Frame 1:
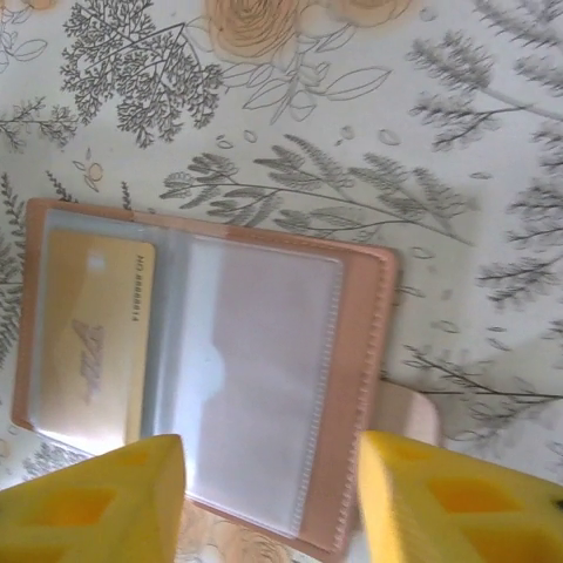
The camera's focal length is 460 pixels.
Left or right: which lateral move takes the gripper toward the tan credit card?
left
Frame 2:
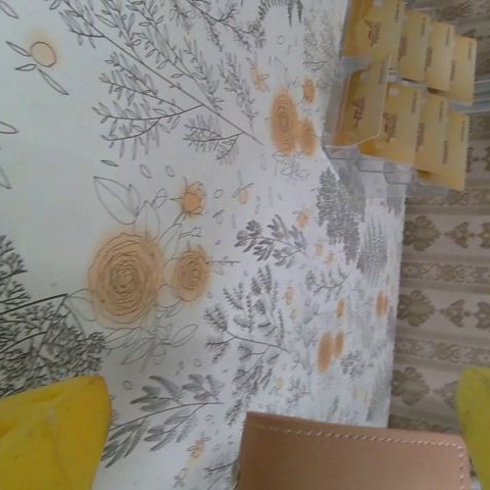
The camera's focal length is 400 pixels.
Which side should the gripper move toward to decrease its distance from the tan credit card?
right
